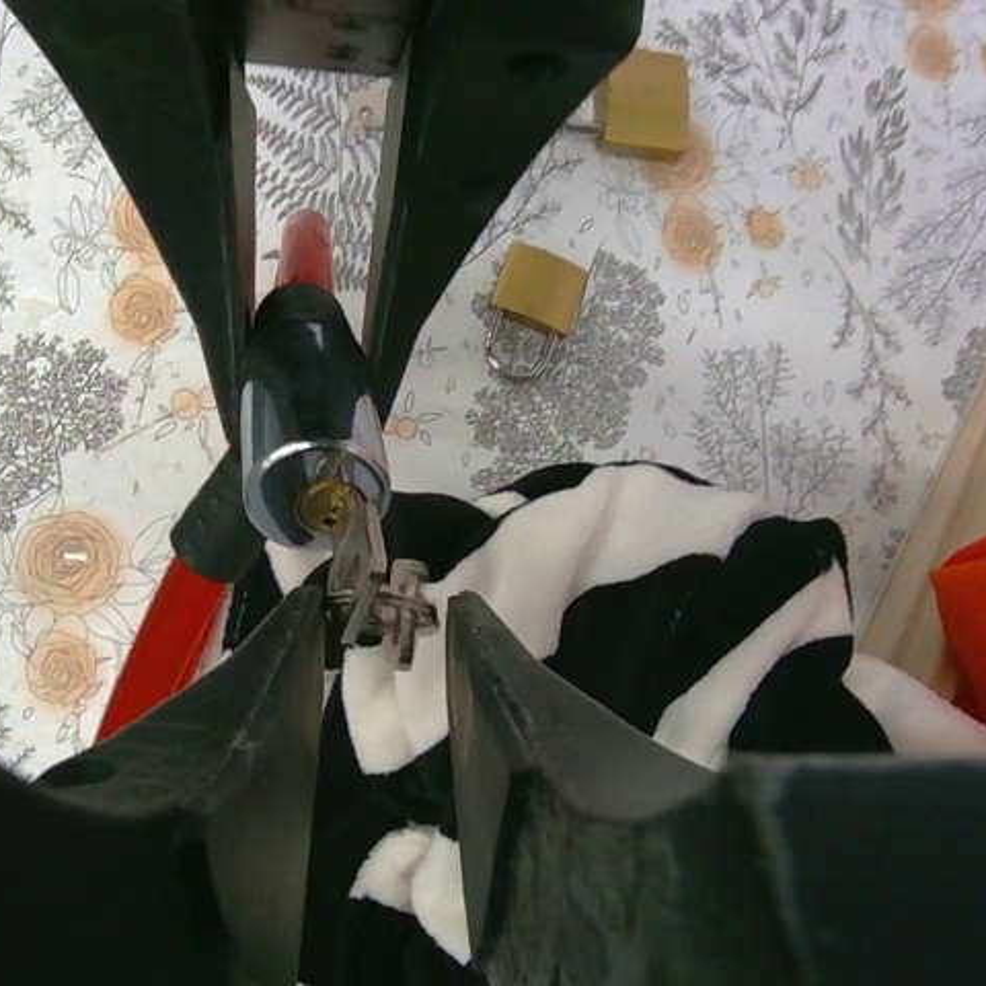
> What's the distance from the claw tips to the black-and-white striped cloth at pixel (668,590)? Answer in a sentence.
The distance from the fingertips to the black-and-white striped cloth is 17.4 cm.
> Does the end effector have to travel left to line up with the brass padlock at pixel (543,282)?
Nope
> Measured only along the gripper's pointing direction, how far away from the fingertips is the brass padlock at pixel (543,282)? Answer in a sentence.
For the fingertips to be even with the brass padlock at pixel (543,282), the arm must advance 23.7 cm.
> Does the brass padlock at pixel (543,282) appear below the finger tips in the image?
Nope.
